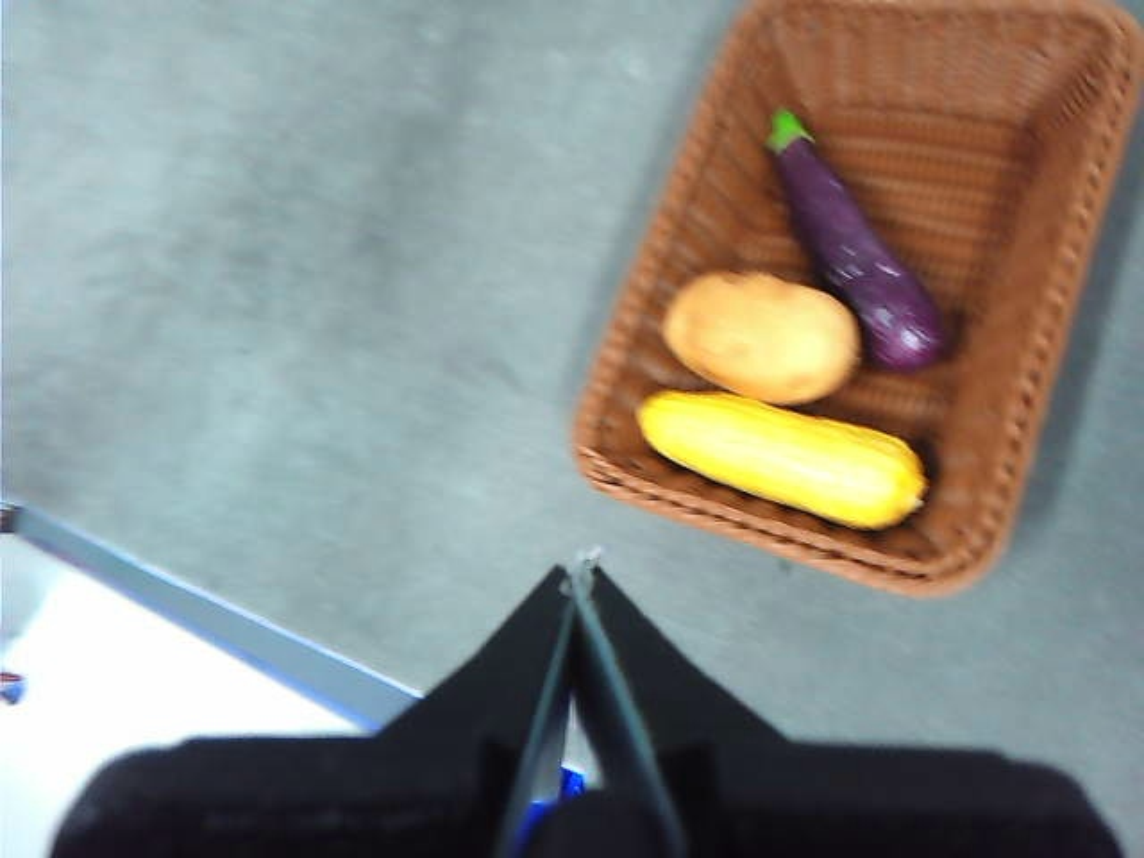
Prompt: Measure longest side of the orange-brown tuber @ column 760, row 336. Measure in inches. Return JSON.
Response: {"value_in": 3.7}

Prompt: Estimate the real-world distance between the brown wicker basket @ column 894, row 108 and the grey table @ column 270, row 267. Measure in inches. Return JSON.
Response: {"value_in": 16.3}

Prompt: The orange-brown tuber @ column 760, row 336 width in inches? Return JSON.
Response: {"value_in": 2.2}

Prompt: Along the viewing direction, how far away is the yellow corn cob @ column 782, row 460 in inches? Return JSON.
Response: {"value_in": 14.3}

